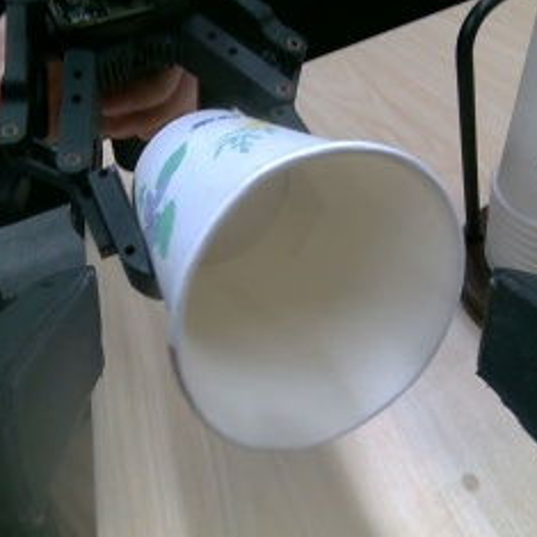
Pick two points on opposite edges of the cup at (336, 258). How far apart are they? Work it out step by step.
Actual size ≈ 6.2 cm
Endpoints: (165, 300), (460, 229)
Size in pixels = sqrt((460 - 165)^2 + (300 - 229)^2) = 303 px
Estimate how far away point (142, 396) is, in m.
0.256
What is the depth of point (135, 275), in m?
0.141
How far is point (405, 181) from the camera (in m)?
0.102
